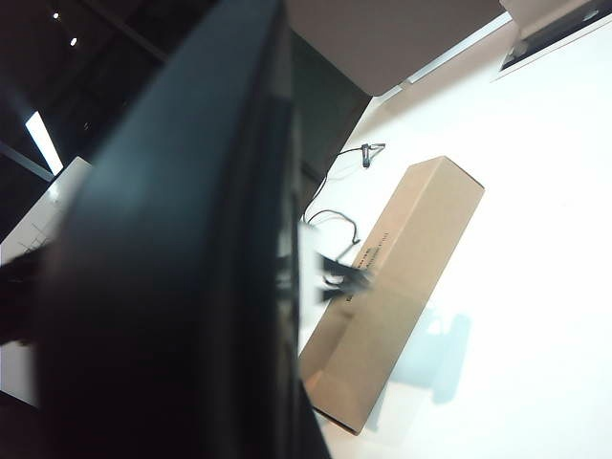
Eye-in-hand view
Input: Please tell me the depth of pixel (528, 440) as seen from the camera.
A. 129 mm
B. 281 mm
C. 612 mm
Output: B. 281 mm
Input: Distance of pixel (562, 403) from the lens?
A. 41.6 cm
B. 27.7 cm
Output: B. 27.7 cm
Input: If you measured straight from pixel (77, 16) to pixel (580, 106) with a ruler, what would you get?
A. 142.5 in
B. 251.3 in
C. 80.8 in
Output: A. 142.5 in
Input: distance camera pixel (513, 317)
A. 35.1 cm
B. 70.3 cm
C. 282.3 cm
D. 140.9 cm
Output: A. 35.1 cm
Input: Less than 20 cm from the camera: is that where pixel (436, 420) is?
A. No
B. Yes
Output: A. No
